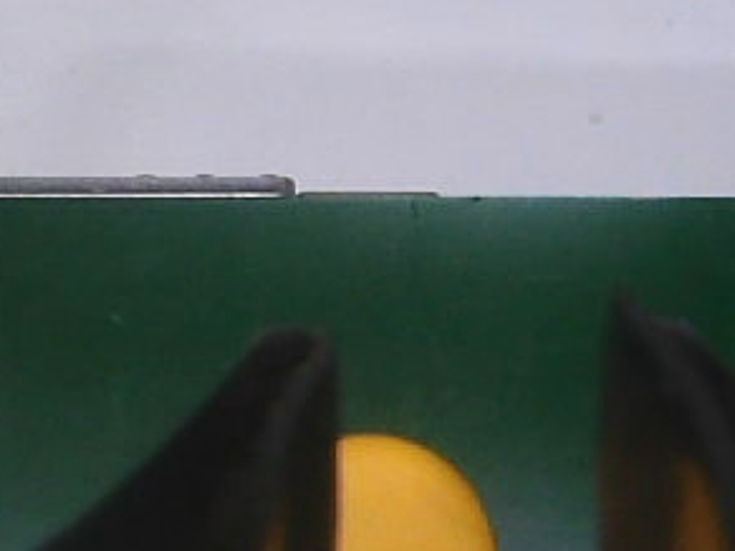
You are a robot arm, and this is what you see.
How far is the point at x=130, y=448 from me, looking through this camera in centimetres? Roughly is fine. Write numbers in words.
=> twenty-seven centimetres
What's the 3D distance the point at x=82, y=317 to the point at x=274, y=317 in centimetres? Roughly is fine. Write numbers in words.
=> four centimetres
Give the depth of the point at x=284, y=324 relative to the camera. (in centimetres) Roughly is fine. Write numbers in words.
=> twenty-seven centimetres
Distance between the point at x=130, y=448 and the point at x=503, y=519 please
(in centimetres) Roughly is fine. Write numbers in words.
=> eight centimetres
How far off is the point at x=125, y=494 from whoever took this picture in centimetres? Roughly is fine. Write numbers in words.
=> nine centimetres
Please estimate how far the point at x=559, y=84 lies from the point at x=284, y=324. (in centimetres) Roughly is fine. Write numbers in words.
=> fourteen centimetres
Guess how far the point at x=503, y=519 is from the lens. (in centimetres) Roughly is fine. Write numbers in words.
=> twenty-six centimetres
